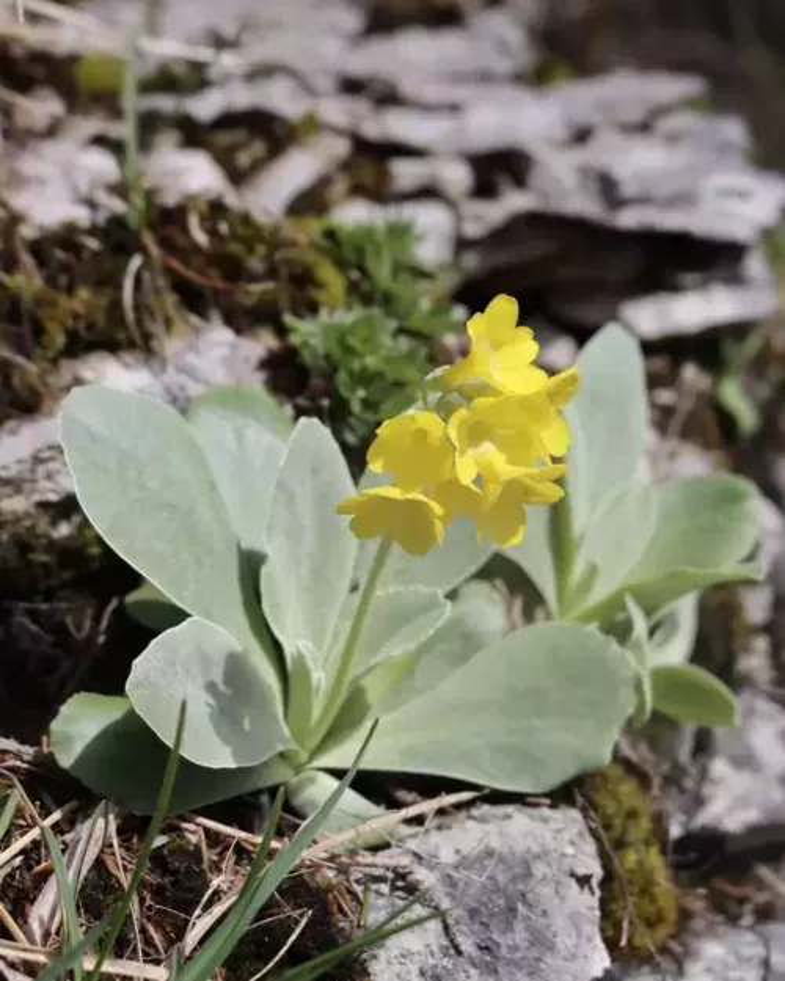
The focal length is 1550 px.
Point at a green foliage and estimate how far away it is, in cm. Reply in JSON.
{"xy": [306, 622], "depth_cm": 33.1}
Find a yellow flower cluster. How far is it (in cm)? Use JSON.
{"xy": [473, 443], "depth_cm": 27.8}
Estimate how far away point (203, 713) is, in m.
0.300
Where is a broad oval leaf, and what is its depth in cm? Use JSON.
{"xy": [512, 714], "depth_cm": 32.7}
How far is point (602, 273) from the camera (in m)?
0.462
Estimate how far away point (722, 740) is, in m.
0.412
